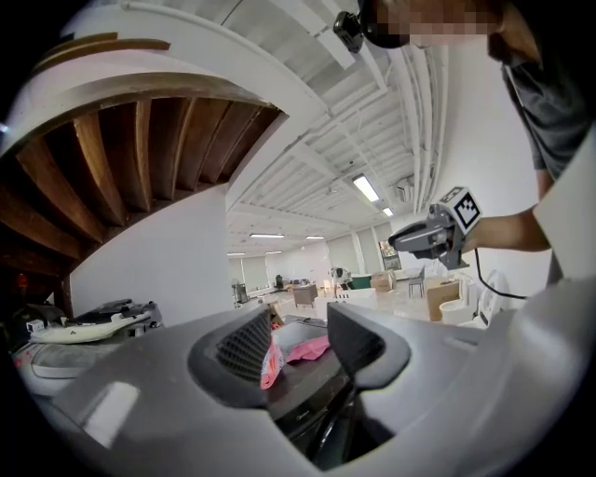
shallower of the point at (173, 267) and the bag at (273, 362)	The bag at (273, 362).
